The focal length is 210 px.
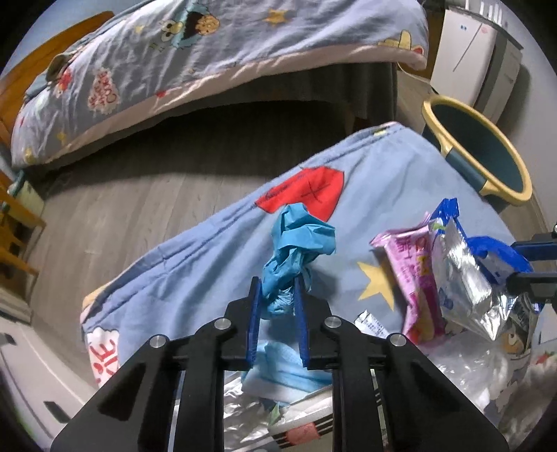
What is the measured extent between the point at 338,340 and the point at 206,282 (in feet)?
0.415

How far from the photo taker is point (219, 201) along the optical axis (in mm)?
508

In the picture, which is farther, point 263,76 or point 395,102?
point 395,102

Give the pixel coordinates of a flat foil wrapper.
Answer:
(243, 414)

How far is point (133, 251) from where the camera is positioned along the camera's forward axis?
18.22 inches

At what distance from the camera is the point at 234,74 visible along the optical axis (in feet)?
1.119

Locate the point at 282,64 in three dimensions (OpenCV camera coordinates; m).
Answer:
(0.006, -0.302, 0.306)

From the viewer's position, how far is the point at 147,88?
37.7 centimetres

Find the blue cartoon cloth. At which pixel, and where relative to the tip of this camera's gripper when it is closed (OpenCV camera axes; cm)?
(195, 264), offset (-7.1, -0.5, 4.1)

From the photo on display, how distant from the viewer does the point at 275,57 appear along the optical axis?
29.8cm

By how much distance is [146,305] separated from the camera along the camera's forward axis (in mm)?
154

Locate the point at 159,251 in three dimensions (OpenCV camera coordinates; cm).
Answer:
(-11.3, 2.0, 18.0)

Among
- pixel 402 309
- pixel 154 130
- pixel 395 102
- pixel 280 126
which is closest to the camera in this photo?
pixel 402 309

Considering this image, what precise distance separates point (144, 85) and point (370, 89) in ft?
1.811

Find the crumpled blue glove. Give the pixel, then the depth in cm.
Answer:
(295, 251), 11.9 cm

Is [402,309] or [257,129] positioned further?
[257,129]

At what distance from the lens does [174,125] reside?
691 millimetres

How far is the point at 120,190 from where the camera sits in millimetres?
574

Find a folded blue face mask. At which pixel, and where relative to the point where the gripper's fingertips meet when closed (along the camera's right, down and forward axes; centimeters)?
[281,368], offset (0.2, 5.1, -1.8)

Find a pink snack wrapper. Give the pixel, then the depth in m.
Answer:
[414,274], 0.148 m

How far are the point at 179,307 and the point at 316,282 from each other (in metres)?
0.116

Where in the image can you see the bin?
(480, 152)

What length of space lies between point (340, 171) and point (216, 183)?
1.324 feet
